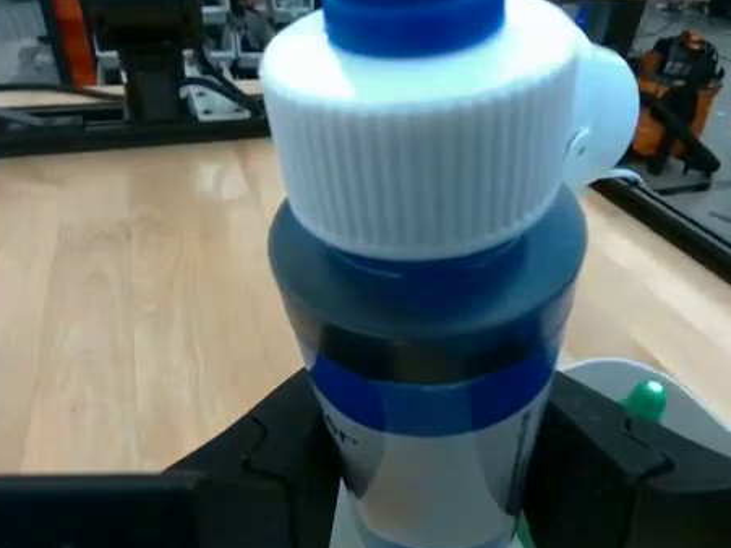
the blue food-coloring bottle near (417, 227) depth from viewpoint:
0.049 meters.
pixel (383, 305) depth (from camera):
0.054 meters.
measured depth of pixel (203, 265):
0.355 meters.
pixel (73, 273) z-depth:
0.337 meters.
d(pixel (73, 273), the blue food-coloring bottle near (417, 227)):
0.347 meters.
